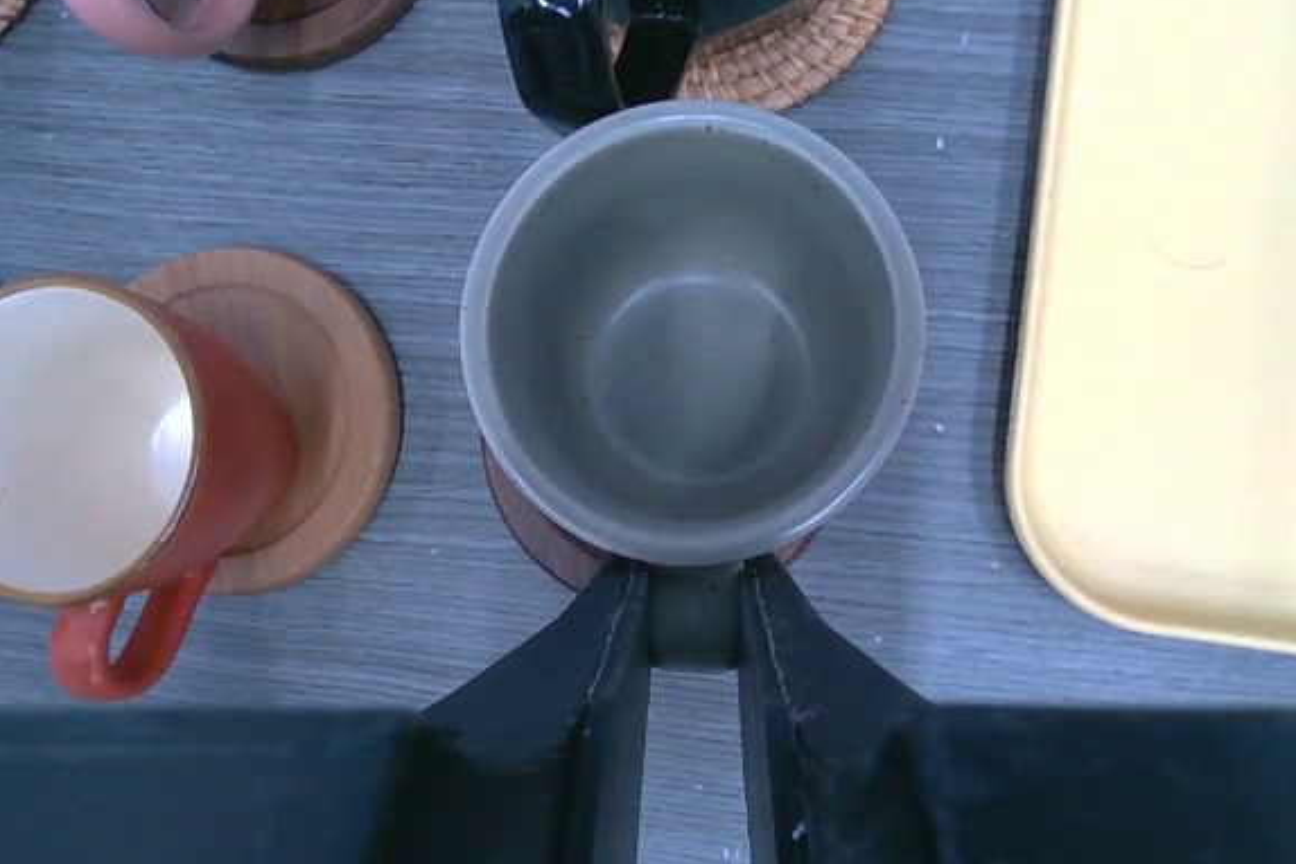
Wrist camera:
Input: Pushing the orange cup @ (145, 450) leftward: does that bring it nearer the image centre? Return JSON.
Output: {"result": "no"}
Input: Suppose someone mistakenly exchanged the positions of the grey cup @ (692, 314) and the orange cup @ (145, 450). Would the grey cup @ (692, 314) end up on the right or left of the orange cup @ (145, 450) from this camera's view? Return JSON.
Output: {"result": "left"}
